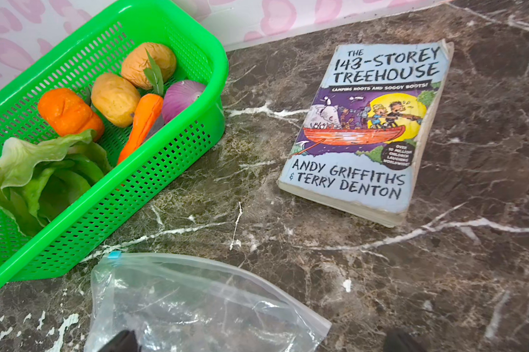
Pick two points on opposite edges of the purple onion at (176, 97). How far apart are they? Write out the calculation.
Physical size ≈ 5.7 cm
Opposite edges: (161, 110), (197, 82)
Size in pixels = √((197 - 161)² + (110 - 82)²) = 46 px
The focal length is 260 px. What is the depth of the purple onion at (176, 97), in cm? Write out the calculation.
Distance = focal length · physical size / size in pixels = 260 · 5.7 / 46 = 32.2 cm
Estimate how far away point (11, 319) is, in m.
0.335
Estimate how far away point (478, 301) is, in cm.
22.0
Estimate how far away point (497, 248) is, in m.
0.230
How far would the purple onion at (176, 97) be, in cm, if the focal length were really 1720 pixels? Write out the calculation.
Distance = focal length · physical size / size in pixels = 1720 · 5.7 / 46 = 213.1 cm
